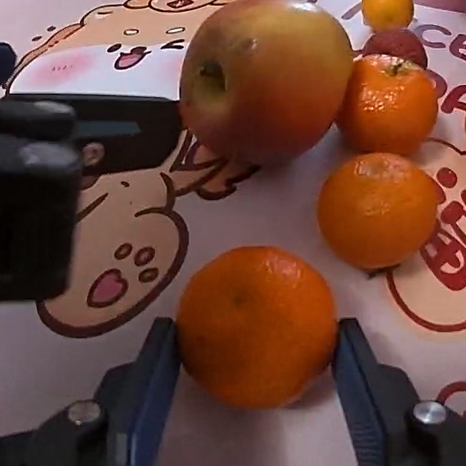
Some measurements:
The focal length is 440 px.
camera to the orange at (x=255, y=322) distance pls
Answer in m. 0.104
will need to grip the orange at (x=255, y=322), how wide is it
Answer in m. 0.041
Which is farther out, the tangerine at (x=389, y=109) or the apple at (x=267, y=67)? tangerine
